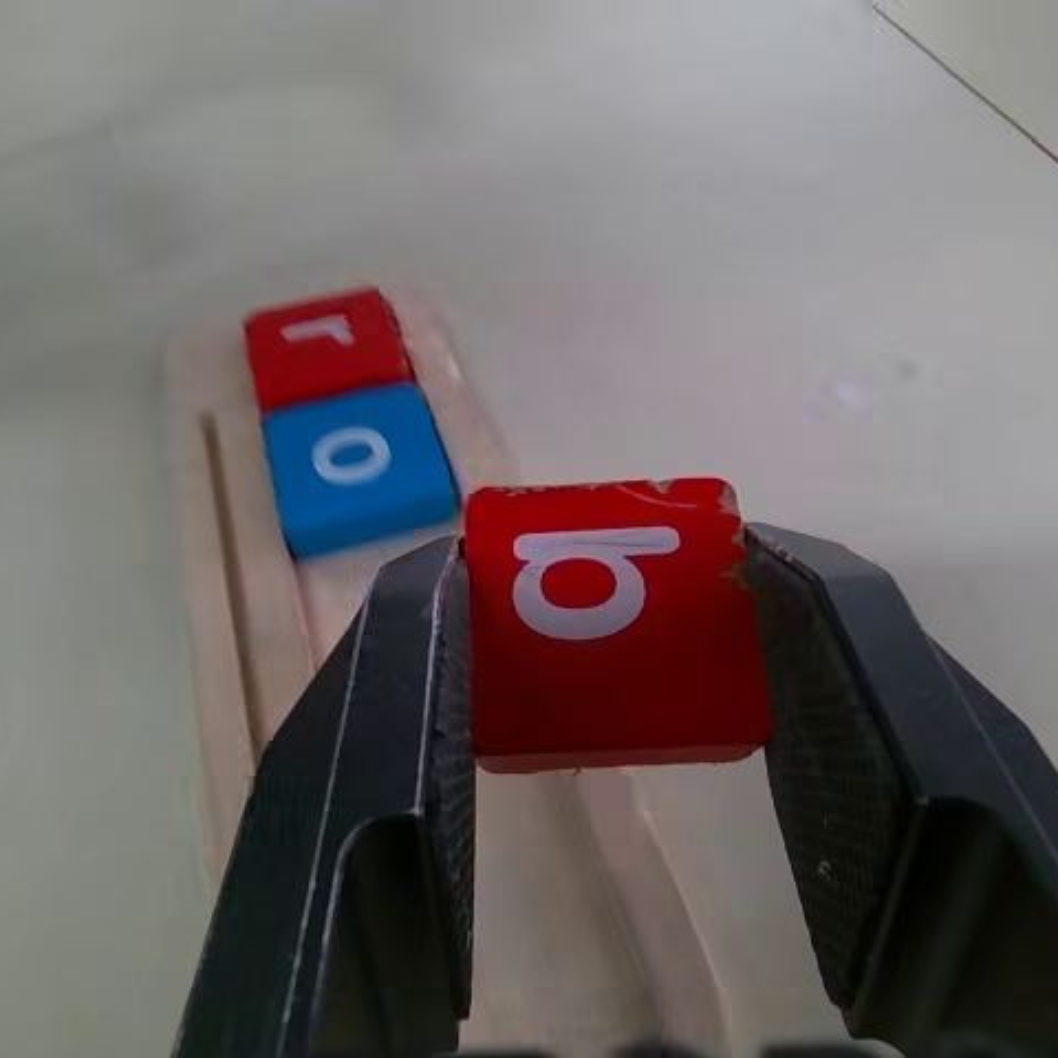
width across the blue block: 32 mm
